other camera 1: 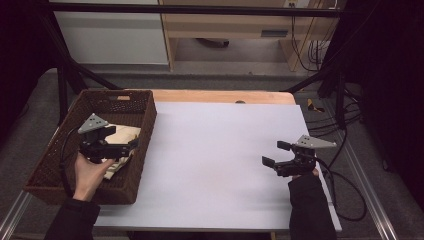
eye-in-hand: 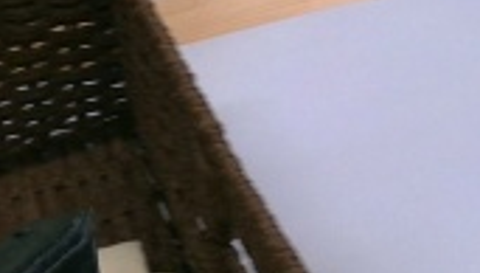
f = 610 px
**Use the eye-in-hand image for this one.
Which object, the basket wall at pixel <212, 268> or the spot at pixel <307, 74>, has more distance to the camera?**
The spot at pixel <307, 74>.

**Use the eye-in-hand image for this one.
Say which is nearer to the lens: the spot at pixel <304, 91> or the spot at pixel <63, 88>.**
The spot at pixel <63, 88>.

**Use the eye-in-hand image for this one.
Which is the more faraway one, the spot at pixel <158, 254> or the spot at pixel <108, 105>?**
The spot at pixel <108, 105>.

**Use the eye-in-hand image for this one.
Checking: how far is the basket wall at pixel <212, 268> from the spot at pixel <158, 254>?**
2.5 inches.

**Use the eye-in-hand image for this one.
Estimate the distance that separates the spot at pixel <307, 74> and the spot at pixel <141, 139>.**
5.0 inches.

